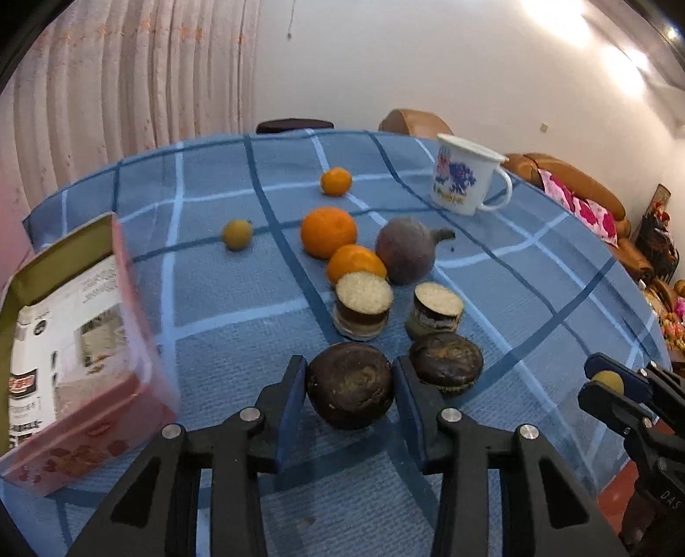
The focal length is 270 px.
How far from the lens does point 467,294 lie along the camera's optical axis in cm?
20.4

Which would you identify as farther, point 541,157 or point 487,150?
point 541,157

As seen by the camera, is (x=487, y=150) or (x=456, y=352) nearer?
(x=456, y=352)

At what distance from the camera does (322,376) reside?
10.6 centimetres

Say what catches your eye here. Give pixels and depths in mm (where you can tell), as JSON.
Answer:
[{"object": "dark brown round fruit", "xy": [350, 392], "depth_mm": 100}, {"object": "small yellow-green fruit", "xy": [237, 233], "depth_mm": 216}, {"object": "open pink tin box", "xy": [78, 355]}, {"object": "white enamel mug", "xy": [465, 176], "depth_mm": 305}, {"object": "purple round fruit", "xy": [405, 249], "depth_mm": 183}]

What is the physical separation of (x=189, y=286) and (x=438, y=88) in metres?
2.627

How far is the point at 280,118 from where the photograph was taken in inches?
86.04

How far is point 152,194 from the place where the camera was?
28.4 cm

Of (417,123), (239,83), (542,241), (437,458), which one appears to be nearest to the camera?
(437,458)

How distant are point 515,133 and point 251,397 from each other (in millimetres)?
2964

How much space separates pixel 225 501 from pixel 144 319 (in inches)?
5.93

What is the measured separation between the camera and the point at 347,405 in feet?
0.320

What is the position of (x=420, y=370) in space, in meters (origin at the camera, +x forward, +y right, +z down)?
(0.125, 0.039, 0.045)

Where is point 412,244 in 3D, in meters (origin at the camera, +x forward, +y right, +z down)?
(0.182, 0.048, -0.024)

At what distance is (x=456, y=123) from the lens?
2072 mm

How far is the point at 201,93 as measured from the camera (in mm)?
1336

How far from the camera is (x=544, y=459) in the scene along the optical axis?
0.046 metres

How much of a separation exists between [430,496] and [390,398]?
5.8 centimetres
